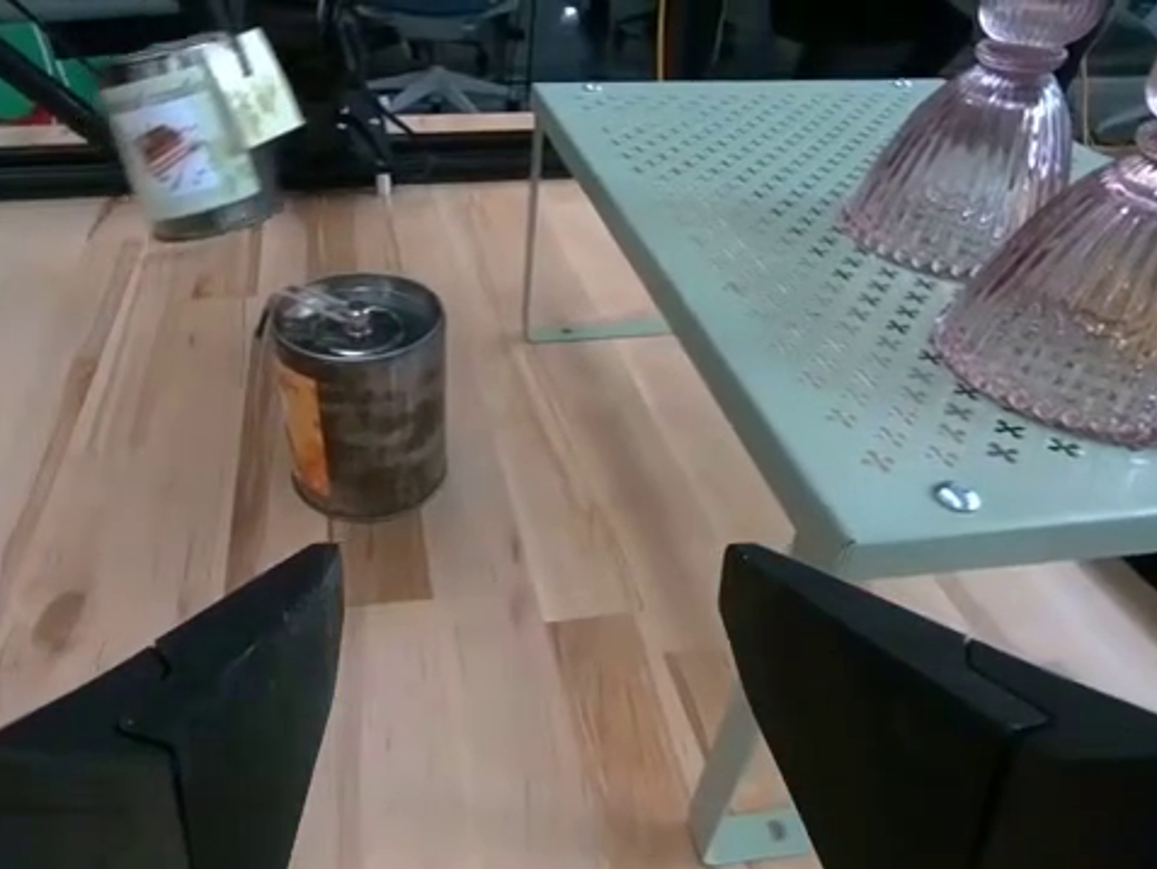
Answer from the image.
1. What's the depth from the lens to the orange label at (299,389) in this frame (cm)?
32.9 centimeters
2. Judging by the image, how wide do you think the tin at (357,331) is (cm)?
7.0 centimeters
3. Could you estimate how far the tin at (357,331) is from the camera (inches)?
13.1 inches
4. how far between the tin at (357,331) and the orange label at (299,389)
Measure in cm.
3.5 centimeters
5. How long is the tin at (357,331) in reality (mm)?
111 millimeters
